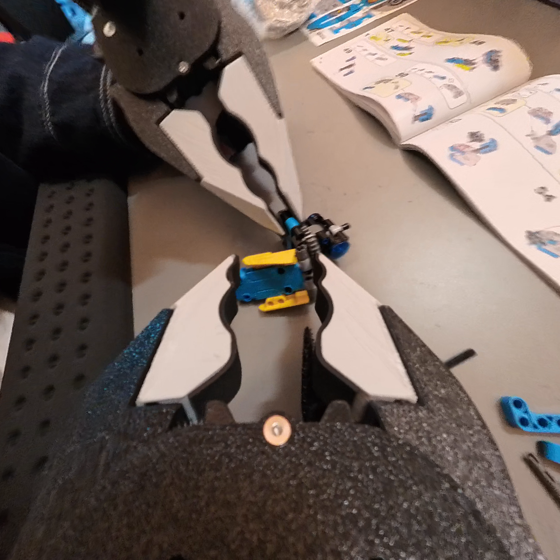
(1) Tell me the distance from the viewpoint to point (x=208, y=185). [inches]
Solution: About 6.0 in.
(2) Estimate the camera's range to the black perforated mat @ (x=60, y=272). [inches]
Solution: About 8.2 in.
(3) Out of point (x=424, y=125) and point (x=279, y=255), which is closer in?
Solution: Point (x=279, y=255).
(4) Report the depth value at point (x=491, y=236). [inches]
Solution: About 6.6 in.
